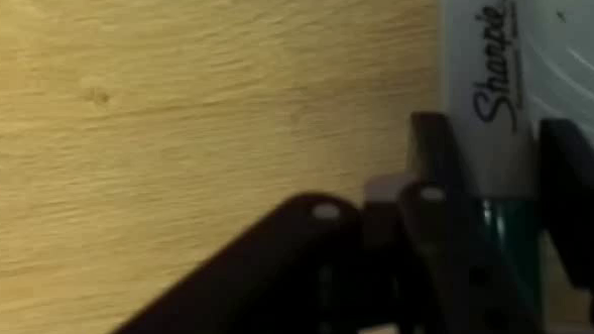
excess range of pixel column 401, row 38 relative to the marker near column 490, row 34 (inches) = 4.6
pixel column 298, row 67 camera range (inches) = 11.6
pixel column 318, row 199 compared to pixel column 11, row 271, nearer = pixel column 318, row 199
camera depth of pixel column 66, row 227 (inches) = 13.3
